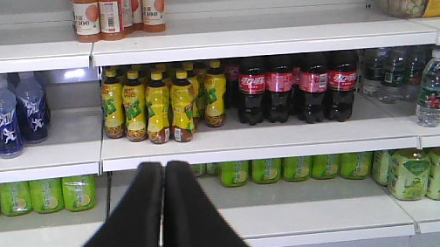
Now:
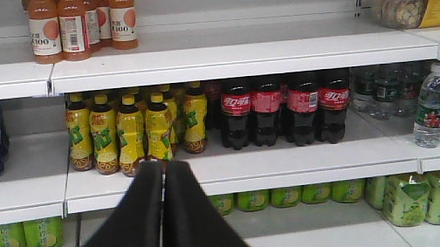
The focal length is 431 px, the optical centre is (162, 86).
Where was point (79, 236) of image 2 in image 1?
[110, 198]
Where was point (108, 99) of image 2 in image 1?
[139, 75]
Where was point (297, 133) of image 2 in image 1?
[307, 112]
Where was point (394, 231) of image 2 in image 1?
[396, 204]
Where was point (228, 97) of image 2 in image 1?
[245, 76]
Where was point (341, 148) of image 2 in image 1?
[348, 126]
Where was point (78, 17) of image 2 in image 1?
[115, 3]
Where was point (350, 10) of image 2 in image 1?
[361, 2]
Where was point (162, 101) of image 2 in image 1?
[186, 78]
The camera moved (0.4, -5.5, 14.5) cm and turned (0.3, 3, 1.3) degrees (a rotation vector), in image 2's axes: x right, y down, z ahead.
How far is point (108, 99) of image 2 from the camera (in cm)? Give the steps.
Match in image 1: (139, 75)
Lens distortion: small
Corrected for the turn = (139, 75) rotated by (-0.3, -3, -1.3) degrees = (116, 78)
Parallax in y = 78 − 99 = -21 px
Pixels from centre = 78 − 86 = -8 px
Depth = (focal length × move down − pixels from centre × move ahead) ÷ parallax = (431 × (-5.5) − (-8) × 14.5) ÷ (-21) = (-2370.5 − (-116)) ÷ (-21) = -2254.5 ÷ (-21) = 107.4 cm
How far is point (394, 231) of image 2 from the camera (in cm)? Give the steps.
Match in image 1: (396, 204)
Lens distortion: small
Corrected for the turn = (396, 204) rotated by (-0.3, -3, -1.3) degrees = (370, 198)
Parallax in y = 198 − 231 = -33 px
Pixels from centre = 198 − 86 = 112 px
Depth = (focal length × move down − pixels from centre × move ahead) ÷ parallax = (431 × (-5.5) − 112 × 14.5) ÷ (-33) = (-2370.5 − 1624) ÷ (-33) = -3994.5 ÷ (-33) = 121.0 cm
